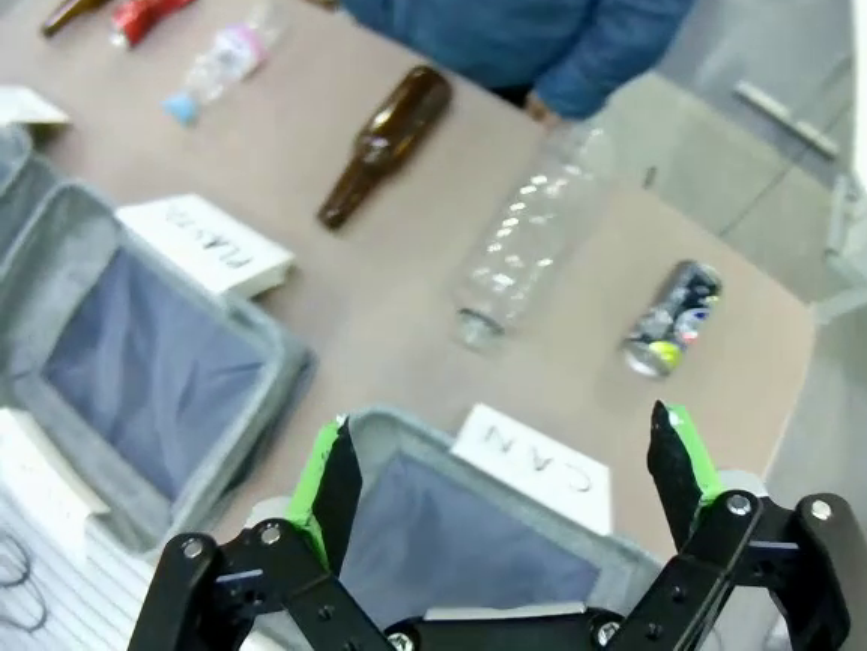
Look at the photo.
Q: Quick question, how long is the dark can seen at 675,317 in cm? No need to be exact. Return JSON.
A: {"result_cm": 13}
